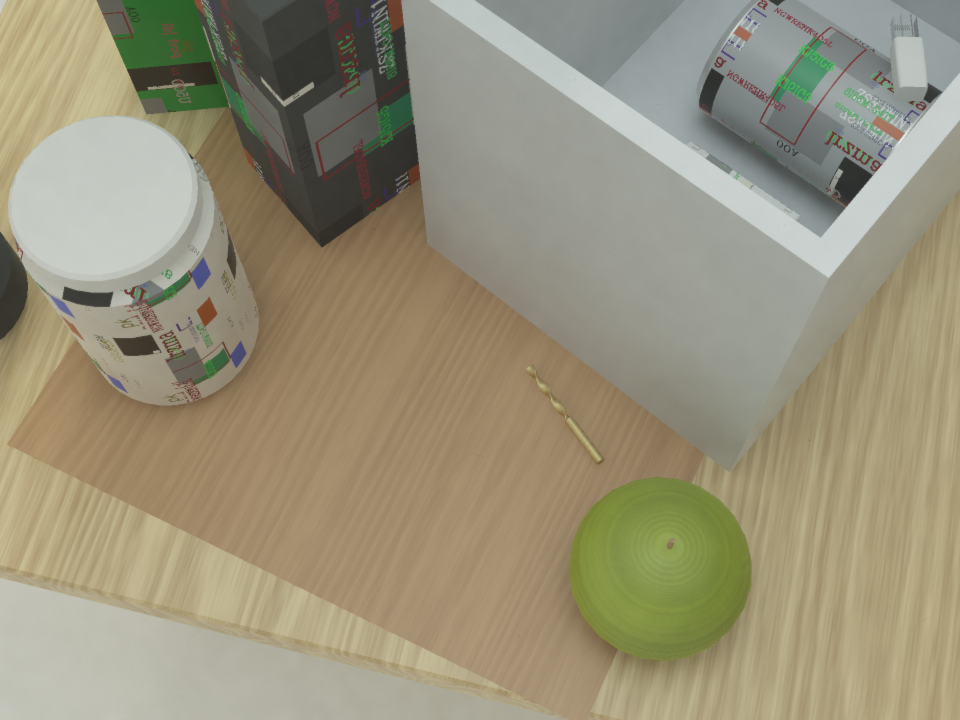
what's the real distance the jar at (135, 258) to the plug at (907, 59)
around 381 mm

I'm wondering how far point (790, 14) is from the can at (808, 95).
around 46 mm

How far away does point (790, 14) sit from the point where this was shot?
around 686 mm

